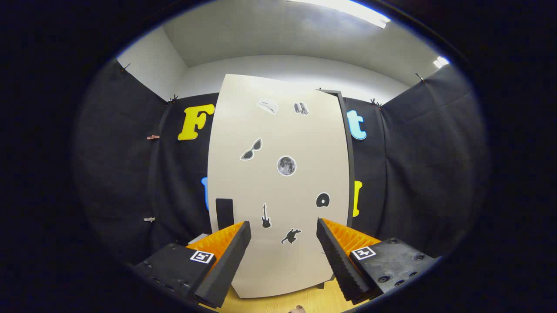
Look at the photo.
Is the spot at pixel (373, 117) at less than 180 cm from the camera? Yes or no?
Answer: Yes
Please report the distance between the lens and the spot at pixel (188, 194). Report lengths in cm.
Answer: Maybe 88.7 cm.
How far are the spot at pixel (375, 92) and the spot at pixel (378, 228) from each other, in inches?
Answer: ~76.2 in
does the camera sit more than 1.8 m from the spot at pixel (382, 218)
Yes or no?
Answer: No
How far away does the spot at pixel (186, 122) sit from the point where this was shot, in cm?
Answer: Its depth is about 101.7 cm.
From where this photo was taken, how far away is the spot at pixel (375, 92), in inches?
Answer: Close to 57.9 in.
